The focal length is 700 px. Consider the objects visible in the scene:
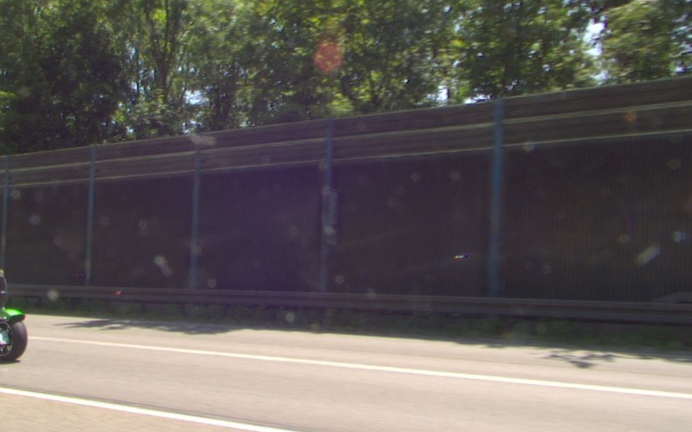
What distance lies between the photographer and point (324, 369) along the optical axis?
9691 mm

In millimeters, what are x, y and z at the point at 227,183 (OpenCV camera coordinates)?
(-3139, -816, 18251)

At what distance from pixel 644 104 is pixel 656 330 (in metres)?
4.15

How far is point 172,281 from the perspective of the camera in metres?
18.8

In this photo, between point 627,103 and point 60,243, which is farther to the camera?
point 60,243

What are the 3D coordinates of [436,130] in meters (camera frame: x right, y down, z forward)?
(1.97, -1.83, 15.98)

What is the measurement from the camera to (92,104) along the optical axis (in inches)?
1243

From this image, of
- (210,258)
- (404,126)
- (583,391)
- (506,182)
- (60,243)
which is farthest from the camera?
(60,243)

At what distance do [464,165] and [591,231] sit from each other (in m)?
2.89

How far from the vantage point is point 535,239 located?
14.8 meters

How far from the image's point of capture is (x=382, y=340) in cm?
1319

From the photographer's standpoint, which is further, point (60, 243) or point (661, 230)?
point (60, 243)

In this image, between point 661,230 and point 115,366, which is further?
point 661,230

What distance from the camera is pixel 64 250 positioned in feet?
67.9

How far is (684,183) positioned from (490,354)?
17.0 ft

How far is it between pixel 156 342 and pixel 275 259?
5459mm

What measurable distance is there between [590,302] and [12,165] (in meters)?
18.0

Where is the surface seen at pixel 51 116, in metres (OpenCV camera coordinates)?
(-14.78, -4.83, 33.90)

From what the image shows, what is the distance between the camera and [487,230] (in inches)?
599

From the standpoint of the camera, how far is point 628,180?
14.2m

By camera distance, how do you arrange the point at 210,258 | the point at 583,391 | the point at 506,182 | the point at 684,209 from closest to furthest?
the point at 583,391
the point at 684,209
the point at 506,182
the point at 210,258

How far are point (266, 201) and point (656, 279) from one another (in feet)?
29.0

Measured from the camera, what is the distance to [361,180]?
1658cm
